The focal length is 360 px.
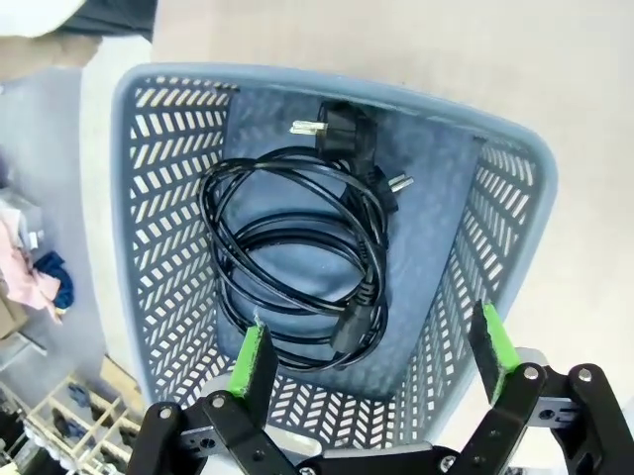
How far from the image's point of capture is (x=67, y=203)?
160.7 centimetres

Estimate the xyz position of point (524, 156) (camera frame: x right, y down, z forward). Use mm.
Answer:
(96, -40, 144)

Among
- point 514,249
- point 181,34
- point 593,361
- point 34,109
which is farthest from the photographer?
point 34,109

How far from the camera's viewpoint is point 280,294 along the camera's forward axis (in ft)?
0.986

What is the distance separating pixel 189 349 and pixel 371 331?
174 millimetres

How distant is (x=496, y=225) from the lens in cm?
18.3

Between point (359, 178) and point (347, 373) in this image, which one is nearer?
point (359, 178)

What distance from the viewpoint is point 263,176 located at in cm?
29.1

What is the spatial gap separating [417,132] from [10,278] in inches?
93.30

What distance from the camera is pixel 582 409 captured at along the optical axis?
0.073 meters

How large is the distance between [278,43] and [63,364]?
316.9cm

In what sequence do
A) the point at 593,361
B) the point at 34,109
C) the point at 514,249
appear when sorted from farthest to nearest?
the point at 34,109 > the point at 593,361 > the point at 514,249

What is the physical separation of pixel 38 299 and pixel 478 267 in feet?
8.233

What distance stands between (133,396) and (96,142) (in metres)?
1.702

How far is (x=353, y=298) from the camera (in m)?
0.262

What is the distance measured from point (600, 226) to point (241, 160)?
295 millimetres

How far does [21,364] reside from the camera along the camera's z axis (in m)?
2.752

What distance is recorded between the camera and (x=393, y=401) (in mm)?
350

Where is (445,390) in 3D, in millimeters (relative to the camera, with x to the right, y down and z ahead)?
(79, 91, 201)

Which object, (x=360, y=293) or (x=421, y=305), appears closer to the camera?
(x=360, y=293)

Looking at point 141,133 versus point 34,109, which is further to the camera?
point 34,109

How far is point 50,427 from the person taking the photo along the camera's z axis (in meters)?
2.023

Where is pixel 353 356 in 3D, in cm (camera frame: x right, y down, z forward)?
(3.1, 10.0, 30.5)
